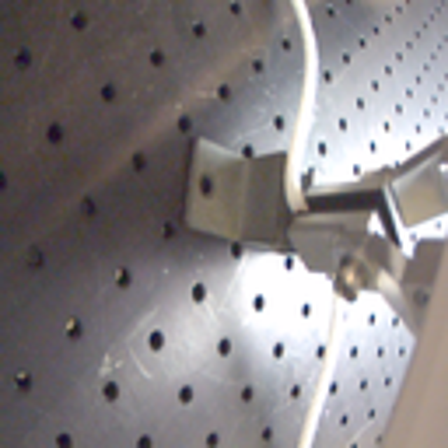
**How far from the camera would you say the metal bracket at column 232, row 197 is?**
6.4 inches.

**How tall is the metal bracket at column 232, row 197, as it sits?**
1.1 inches.

